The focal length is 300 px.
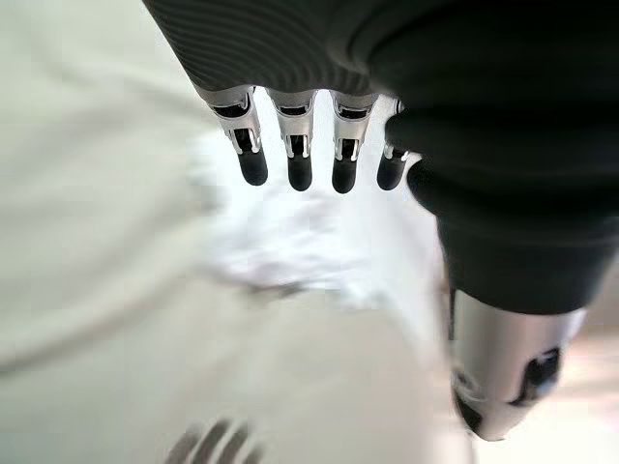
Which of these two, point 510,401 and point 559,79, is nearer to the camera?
point 559,79

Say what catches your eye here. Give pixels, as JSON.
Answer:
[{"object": "white cloth", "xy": [290, 233]}]

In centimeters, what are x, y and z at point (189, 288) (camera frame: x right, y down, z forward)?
(-12.1, 3.7, 29.8)

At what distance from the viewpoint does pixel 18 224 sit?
0.224m

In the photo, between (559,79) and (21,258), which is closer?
(559,79)

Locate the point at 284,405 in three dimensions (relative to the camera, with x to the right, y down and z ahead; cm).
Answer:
(-3.3, 17.6, 34.8)

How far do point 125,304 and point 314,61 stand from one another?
0.853ft

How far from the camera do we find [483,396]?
8.8cm

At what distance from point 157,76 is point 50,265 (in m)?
0.246

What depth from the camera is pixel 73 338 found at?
23.3 cm

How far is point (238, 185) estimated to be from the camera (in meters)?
0.390

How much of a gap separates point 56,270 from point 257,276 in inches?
7.21

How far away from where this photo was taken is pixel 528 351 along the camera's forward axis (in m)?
0.066

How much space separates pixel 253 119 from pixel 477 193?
0.113 meters

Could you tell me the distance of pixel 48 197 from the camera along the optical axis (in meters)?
0.240

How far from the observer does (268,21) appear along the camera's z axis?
0.211ft

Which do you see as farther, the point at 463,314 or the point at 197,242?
the point at 197,242

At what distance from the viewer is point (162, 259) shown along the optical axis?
0.942 ft
